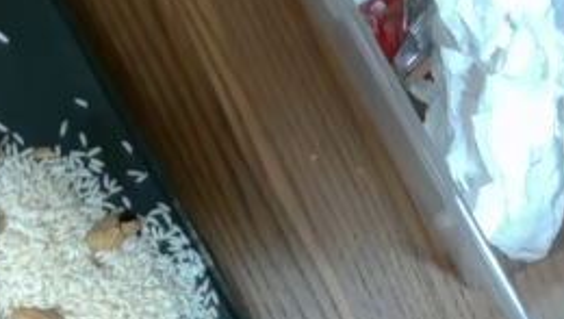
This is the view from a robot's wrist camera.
how far away is the spot at pixel (x=116, y=148) from the spot at pixel (x=22, y=24)
In m, please. A rough figure will do.
=> 0.07 metres.
Could you figure out which of the spot at pixel (x=497, y=289) and the spot at pixel (x=528, y=298) is farther away?
=> The spot at pixel (x=528, y=298).
how far away is the spot at pixel (x=116, y=148) from the camera in this shot
In m, please. A rough figure will do.
=> 0.31 metres.
For this image, determine the depth of the spot at pixel (x=304, y=200). In m, please. A rough figure will do.
=> 0.32 metres.
Report the point-to-point distance between the spot at pixel (x=172, y=111) and the spot at pixel (x=319, y=53). In m, please. A rough figure will do.
=> 0.07 metres.
